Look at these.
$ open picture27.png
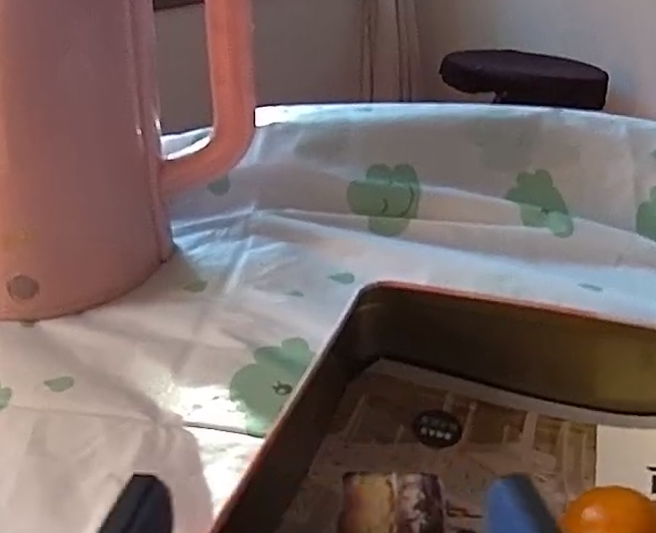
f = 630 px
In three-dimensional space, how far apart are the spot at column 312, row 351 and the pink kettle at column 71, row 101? About 6.6 inches, straight-line.
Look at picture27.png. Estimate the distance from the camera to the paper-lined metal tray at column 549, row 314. Roughly 8.3 inches.
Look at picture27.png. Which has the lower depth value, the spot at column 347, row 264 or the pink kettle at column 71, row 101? That's the pink kettle at column 71, row 101.
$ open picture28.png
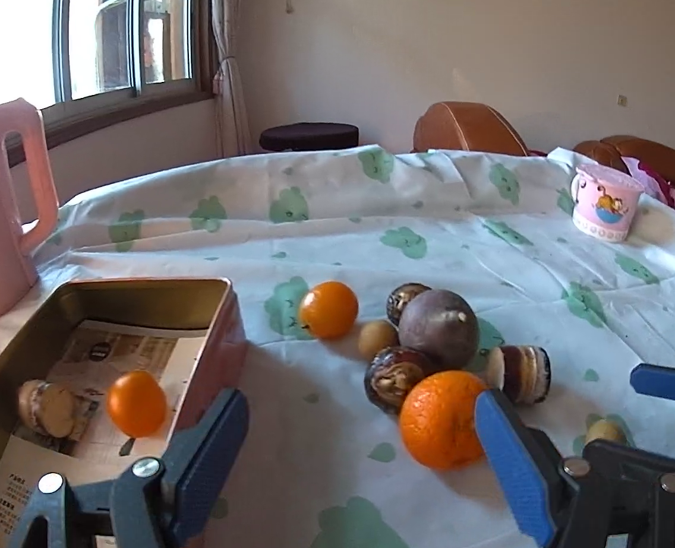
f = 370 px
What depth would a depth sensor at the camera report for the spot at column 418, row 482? Looks like 5.6 inches.
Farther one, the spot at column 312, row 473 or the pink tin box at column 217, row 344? The pink tin box at column 217, row 344 is further away.
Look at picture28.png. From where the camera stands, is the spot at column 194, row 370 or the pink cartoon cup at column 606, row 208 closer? The spot at column 194, row 370.
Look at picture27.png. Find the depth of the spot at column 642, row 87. Close to 85.1 inches.
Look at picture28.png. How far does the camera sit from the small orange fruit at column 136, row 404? About 6.0 inches from the camera.
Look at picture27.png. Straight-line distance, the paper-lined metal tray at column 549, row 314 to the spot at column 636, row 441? Best guess: 2.4 inches.
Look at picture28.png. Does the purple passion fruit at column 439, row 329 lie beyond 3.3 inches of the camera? yep
